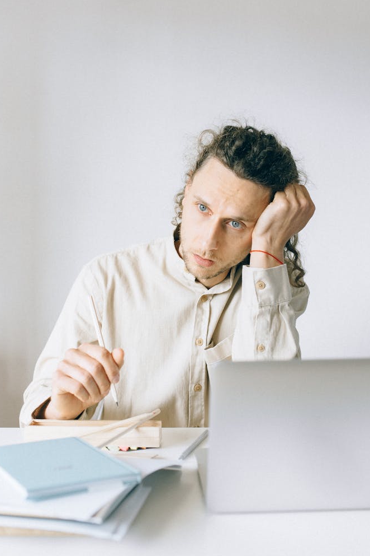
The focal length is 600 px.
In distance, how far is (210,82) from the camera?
2.36 m

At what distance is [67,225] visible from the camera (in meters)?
2.30

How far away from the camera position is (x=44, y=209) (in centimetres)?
229

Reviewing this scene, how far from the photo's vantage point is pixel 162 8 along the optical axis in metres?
2.32

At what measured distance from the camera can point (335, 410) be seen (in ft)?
2.18

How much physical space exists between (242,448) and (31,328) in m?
1.80

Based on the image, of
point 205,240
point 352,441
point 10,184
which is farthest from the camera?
point 10,184

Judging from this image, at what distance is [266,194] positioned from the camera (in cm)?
145

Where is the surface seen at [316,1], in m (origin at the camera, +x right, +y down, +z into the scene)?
(0.53, -1.11, 2.38)

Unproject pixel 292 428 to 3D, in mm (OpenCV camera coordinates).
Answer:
(118, 165, 659)

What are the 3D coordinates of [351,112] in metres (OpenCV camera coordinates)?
(0.68, -0.67, 2.42)

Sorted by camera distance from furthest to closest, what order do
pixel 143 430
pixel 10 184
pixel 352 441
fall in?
pixel 10 184, pixel 143 430, pixel 352 441

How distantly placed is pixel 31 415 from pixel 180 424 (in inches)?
15.4

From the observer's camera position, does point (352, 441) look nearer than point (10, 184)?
Yes

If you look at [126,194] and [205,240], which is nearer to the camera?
[205,240]

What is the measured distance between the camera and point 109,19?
2.30 meters

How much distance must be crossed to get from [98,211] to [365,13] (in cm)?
134

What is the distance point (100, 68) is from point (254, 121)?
63cm

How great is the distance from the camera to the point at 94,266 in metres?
1.42

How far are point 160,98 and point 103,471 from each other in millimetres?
1937

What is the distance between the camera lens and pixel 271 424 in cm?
65

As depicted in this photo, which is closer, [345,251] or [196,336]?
[196,336]

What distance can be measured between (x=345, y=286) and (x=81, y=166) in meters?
1.17
